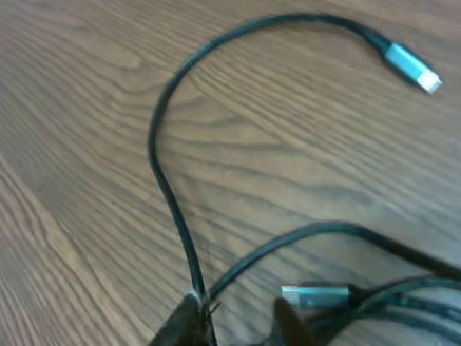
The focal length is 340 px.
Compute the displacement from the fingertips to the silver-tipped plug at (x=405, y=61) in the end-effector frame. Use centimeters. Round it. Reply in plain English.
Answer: Roughly 8 cm to the right, 6 cm up and 11 cm forward.
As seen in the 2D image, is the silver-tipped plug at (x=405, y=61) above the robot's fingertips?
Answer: Yes.
